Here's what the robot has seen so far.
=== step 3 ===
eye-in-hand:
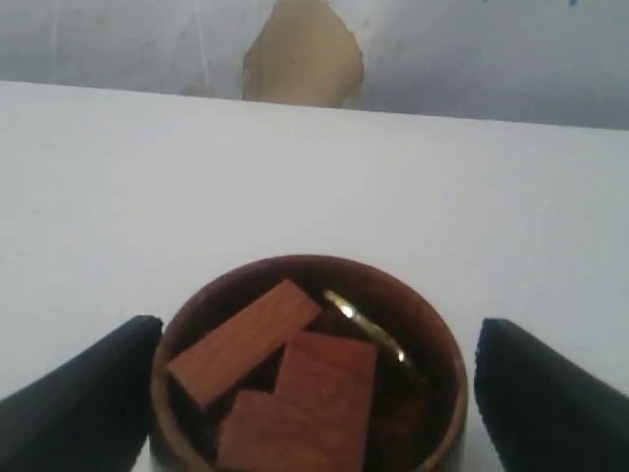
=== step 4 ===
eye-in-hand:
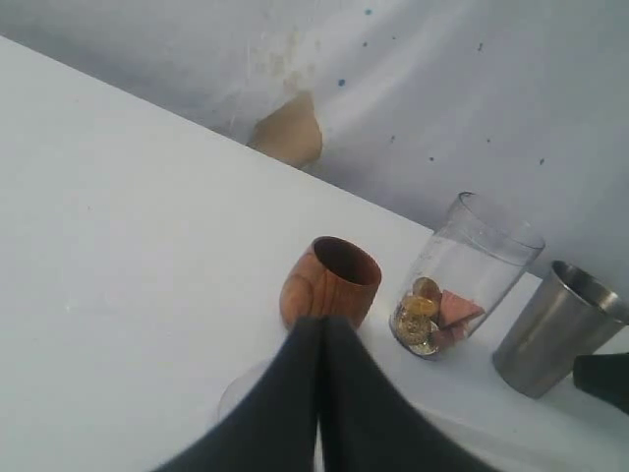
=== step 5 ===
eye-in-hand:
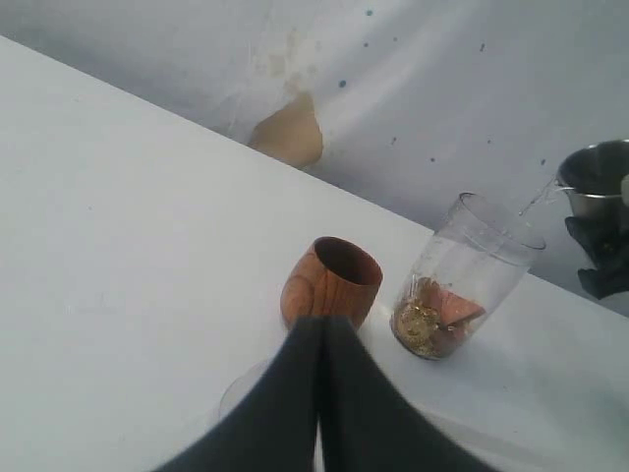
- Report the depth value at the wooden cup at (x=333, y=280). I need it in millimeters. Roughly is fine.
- 367 mm
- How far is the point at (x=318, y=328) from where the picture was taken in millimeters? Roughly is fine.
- 106 mm
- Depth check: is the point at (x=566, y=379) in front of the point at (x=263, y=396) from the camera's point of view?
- No
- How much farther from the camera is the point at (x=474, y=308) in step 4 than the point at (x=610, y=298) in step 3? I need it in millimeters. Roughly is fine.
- 209 mm
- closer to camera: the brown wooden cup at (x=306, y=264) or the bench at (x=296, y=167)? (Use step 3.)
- The brown wooden cup
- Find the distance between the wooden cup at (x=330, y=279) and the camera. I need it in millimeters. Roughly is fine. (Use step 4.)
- 366 mm
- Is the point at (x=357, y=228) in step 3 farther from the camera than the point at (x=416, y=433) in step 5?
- Yes
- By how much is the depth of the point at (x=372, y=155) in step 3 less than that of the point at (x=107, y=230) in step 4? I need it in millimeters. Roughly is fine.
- 68 mm
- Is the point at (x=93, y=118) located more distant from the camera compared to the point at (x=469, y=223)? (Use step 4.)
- Yes
